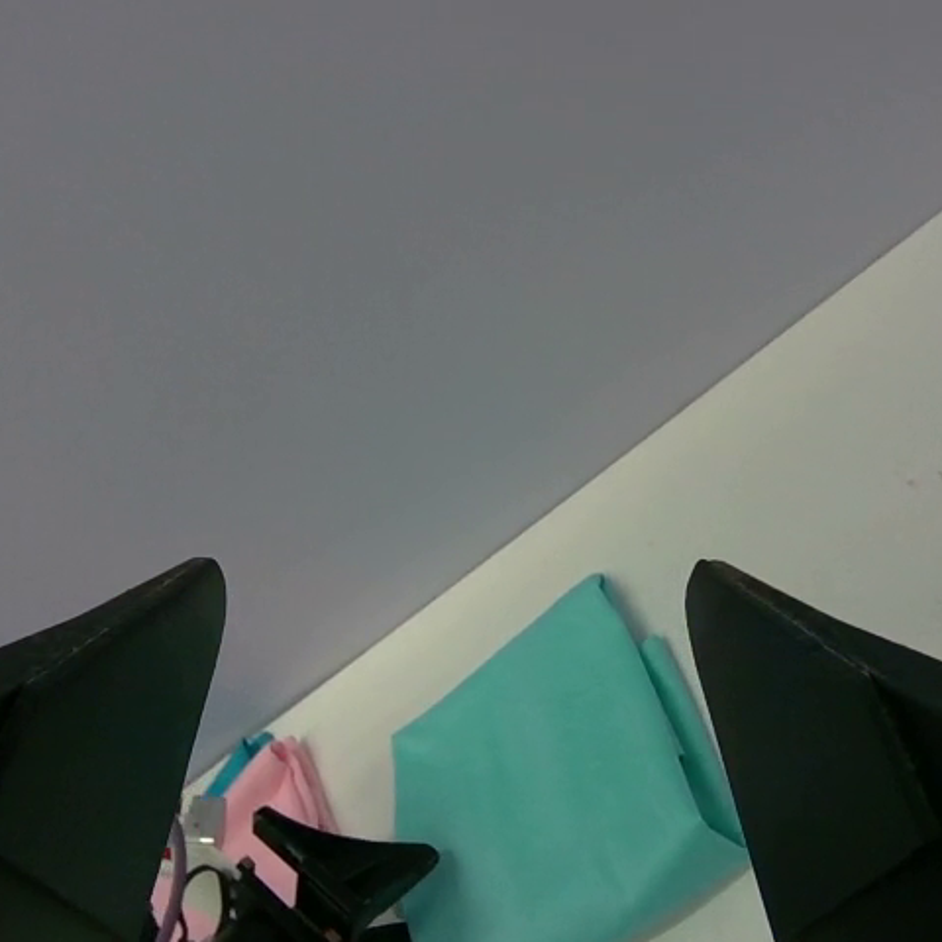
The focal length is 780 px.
the mint cloth at (562, 780) z-depth ... 516 mm
sideways offset of the mint cloth at (562, 780) from fingertips ... 75 mm right
